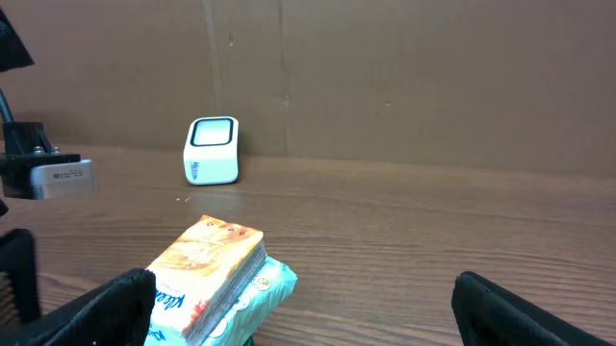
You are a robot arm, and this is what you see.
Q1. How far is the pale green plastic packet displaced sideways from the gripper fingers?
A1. 2.4cm to the left

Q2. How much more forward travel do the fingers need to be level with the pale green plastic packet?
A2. 7.6cm

